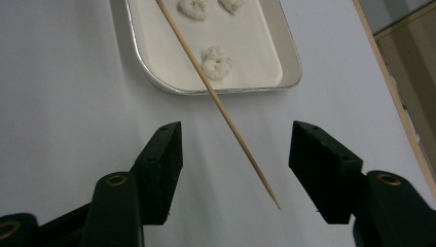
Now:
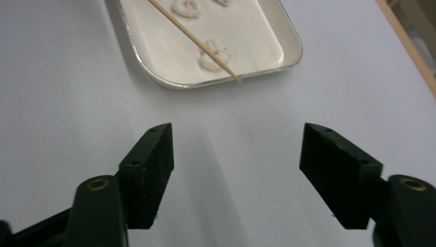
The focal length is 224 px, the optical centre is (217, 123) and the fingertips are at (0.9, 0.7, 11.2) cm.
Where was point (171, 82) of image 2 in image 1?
[169, 86]
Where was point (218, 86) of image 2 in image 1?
[217, 97]
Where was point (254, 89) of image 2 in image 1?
[252, 104]
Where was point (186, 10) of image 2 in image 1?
[193, 11]
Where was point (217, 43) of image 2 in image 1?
[221, 51]
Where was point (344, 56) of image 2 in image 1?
[336, 83]
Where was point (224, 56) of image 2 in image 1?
[226, 65]
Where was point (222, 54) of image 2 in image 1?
[225, 63]
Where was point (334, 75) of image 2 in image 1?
[326, 101]
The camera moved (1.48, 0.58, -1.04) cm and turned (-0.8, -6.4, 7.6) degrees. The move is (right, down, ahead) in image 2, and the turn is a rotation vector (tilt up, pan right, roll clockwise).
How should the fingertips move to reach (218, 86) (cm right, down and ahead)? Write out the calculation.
Match in image 1: (217, 97)
Lens distortion: small
With the camera's turn undone = (217, 97) rotated by (0.8, 6.4, -7.6) degrees = (238, 92)
Shift in x = 238 - 218 = 20 px
Pixels from centre = 238 - 217 = 21 px
Depth = (focal length * move right - pixels from centre * move ahead) / shift = (224 * 1.48 - 21 * (-1.04)) / 20 = (331.52 - (-21.84)) / 20 = 353.36 / 20 = 17.7 cm
Right of the camera = (x - centre x) * depth / focal length = (218 - 217) * 17.7 / 224 = 0.1 cm
Down from the camera = (y - centre y) * depth / focal length = (86 - 123) * 17.7 / 224 = -2.9 cm
From the fingertips = (right, down, depth) - fingertips = (0.1, -2.9, 17.7) - (0.9, 0.7, 11.2) = (-0.8, -3.6, 6.5) cm
Between the fingers? no
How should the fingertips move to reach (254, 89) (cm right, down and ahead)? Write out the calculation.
Match in image 1: (252, 104)
Lens distortion: small
With the camera's turn undone = (252, 104) rotated by (0.8, 6.4, -7.6) degrees = (275, 94)
Shift in x = 275 - 254 = 21 px
Pixels from centre = 275 - 217 = 58 px
Depth = (focal length * move right - pixels from centre * move ahead) / shift = (224 * 1.48 - 58 * (-1.04)) / 21 = (331.52 - (-60.32)) / 21 = 391.84 / 21 = 18.7 cm
Right of the camera = (x - centre x) * depth / focal length = (254 - 217) * 18.7 / 224 = 3.1 cm
Down from the camera = (y - centre y) * depth / focal length = (89 - 123) * 18.7 / 224 = -2.8 cm
From the fingertips = (right, down, depth) - fingertips = (3.1, -2.8, 18.7) - (0.9, 0.7, 11.2) = (2.2, -3.5, 7.5) cm
Between the fingers? no
